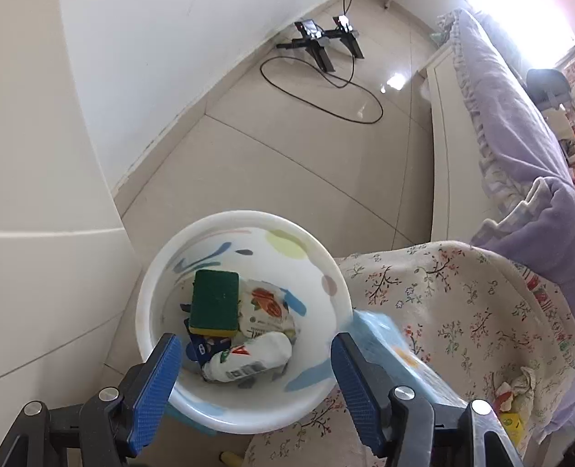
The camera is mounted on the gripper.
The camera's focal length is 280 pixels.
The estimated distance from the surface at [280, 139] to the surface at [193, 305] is 52.6cm.
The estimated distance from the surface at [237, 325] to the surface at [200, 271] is 8.7cm.
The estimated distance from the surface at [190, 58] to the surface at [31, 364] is 50.6cm.
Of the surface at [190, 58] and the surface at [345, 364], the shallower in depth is the surface at [345, 364].
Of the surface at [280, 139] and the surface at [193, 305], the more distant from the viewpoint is the surface at [280, 139].
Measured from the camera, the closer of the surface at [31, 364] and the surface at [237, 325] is the surface at [31, 364].
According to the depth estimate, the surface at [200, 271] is 35.3cm from the camera.
